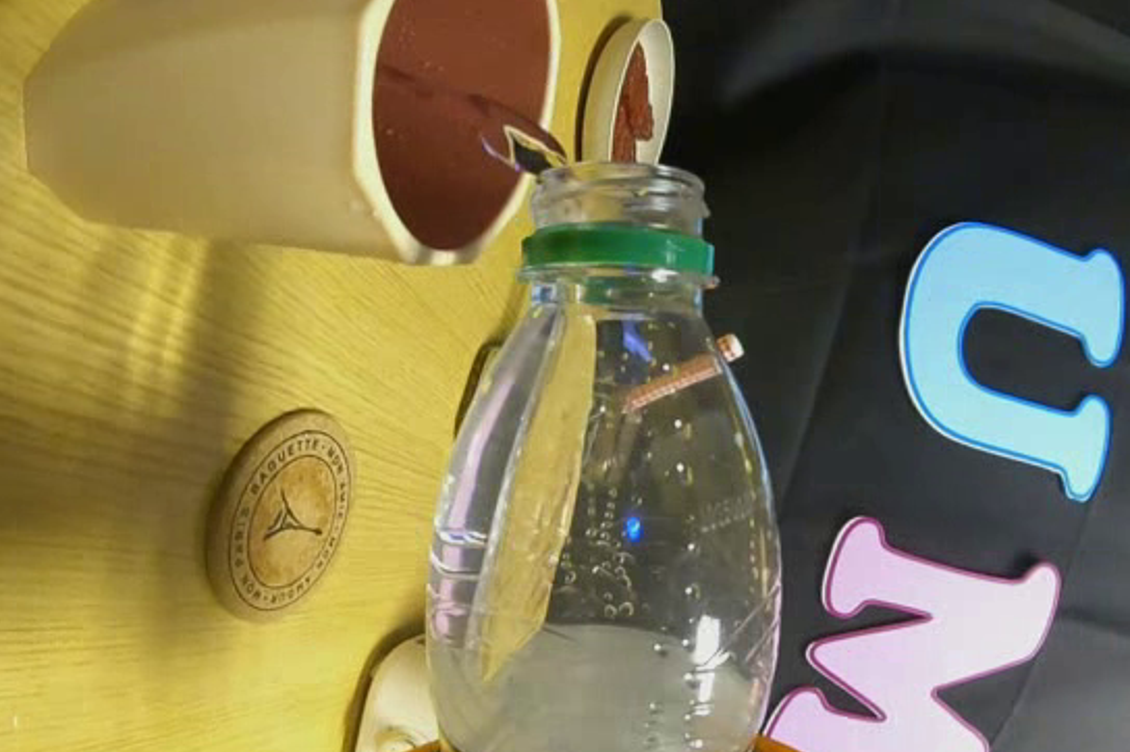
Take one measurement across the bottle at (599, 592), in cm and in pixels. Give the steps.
Physical size ≈ 5.5 cm
Opposite edges: (428, 592), (779, 592)
Apparent size = 779 − 428 = 351 px
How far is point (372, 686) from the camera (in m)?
0.331
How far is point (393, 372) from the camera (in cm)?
30.2
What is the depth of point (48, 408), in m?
0.128
